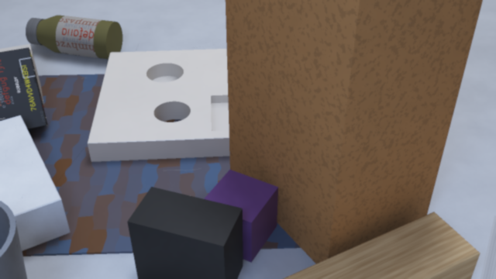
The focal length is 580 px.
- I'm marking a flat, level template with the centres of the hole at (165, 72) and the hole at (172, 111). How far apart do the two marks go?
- 7.0 centimeters
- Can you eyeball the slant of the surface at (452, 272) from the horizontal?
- 90 deg
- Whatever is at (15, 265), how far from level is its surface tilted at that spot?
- 85 deg
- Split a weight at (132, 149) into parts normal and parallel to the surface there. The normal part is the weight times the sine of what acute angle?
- 0 deg
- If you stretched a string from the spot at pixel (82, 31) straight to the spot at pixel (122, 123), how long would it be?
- 16.5 centimeters
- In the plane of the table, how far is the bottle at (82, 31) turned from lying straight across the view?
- 14 deg
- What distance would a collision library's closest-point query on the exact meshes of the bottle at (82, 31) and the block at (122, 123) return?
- 1.0 centimeters
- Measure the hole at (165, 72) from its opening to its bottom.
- 1.6 centimeters
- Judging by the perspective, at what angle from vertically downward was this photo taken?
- 52 deg
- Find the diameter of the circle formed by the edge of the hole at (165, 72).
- 3.8 centimeters
